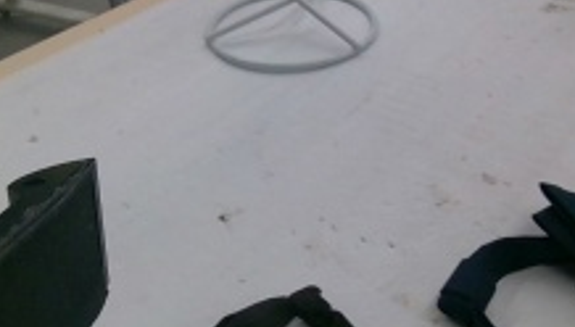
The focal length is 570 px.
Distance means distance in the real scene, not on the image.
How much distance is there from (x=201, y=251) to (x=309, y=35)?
0.23 metres

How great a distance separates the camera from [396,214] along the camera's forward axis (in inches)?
11.73

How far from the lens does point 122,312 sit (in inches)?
10.41

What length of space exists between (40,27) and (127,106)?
1791mm

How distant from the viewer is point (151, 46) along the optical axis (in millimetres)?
461

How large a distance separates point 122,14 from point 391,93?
0.950 feet

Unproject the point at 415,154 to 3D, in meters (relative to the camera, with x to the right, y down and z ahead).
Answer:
(0.075, -0.005, 0.335)

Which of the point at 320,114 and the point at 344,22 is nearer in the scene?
the point at 320,114

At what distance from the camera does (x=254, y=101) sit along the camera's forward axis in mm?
389

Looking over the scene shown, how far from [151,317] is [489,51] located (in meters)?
0.30

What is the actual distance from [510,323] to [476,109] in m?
0.16

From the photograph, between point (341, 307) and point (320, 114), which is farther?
point (320, 114)

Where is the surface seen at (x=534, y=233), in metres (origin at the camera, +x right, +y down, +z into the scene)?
(0.122, 0.034, 0.282)

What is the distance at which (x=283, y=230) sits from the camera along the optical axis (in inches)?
11.66

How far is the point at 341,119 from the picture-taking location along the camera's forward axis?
1.201 feet

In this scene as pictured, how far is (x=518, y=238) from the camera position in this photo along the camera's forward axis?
0.26 metres

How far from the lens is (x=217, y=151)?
0.35 m

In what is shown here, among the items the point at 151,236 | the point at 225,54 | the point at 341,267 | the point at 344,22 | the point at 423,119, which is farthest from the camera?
the point at 344,22

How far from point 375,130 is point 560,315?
0.15 m

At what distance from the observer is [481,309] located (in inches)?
9.27

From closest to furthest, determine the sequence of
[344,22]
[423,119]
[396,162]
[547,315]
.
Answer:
[547,315] → [396,162] → [423,119] → [344,22]

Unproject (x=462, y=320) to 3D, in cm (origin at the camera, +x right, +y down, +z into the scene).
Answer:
(7.4, 6.6, 24.0)
